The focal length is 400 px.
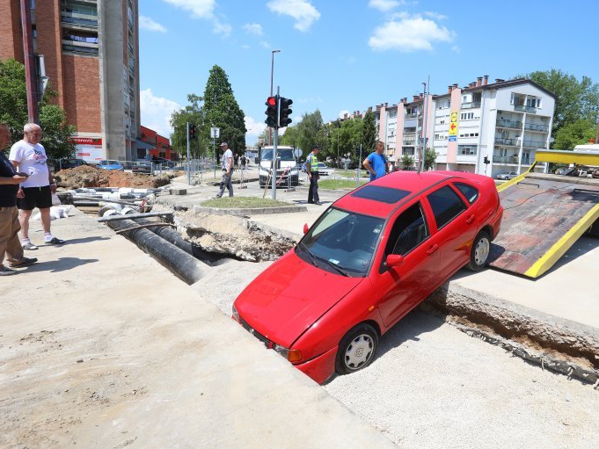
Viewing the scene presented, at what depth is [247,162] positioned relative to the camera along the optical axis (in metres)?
48.0

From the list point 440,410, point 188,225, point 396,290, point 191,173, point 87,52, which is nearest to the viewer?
point 440,410

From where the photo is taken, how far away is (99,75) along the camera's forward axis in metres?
46.3

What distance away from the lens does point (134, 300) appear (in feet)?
14.8

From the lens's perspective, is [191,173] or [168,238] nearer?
[168,238]

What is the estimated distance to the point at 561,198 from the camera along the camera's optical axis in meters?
7.22

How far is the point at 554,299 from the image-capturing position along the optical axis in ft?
14.5

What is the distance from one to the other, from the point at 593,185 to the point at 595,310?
4687 mm

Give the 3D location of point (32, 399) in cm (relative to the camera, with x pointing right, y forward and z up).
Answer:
(-173, 269, -114)

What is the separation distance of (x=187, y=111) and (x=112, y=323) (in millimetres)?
56826

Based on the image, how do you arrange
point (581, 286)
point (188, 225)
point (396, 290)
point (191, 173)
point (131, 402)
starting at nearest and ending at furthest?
1. point (131, 402)
2. point (396, 290)
3. point (581, 286)
4. point (188, 225)
5. point (191, 173)

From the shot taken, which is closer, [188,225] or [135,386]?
[135,386]

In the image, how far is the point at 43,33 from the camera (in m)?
44.3

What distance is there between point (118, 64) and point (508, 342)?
53.6 meters

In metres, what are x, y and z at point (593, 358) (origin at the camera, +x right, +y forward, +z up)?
(2.74, 3.57, -1.25)

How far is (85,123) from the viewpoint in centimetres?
4629

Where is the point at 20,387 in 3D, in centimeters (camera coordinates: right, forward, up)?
(-191, 283, -112)

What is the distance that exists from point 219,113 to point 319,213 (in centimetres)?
4861

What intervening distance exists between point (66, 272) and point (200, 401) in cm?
388

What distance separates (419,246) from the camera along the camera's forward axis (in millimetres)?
4318

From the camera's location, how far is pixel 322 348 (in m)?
3.55

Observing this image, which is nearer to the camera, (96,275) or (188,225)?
(96,275)

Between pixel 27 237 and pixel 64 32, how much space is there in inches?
1974
